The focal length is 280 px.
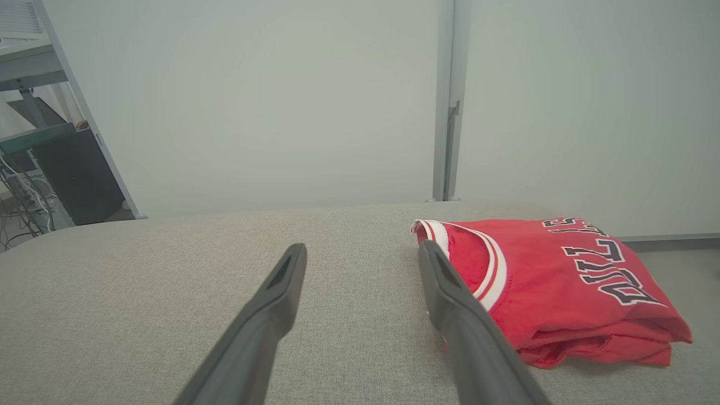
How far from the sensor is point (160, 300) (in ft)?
1.038

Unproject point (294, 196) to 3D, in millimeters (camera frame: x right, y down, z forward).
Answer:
(-201, -16, 857)

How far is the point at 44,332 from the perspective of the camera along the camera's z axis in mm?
291

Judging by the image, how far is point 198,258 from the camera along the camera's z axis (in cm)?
39.1

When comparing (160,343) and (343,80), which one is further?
(343,80)

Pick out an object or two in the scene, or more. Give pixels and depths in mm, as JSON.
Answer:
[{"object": "garment", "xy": [552, 282], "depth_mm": 234}]

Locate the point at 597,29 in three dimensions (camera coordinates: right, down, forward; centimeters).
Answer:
(54.3, -39.6, 64.8)

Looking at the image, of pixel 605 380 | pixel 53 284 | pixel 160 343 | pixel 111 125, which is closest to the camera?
pixel 605 380

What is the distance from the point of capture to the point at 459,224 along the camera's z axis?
0.323 metres

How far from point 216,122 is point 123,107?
0.859ft

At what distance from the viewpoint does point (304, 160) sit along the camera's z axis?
0.810m

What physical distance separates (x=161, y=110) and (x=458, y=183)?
2.785 ft

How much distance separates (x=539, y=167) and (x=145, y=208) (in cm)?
121.5

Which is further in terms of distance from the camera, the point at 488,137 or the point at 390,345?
the point at 488,137

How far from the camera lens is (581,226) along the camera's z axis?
30.4cm

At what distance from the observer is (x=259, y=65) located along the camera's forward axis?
71.7cm

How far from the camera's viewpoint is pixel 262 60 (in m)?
0.713

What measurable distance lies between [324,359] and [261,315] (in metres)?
0.196
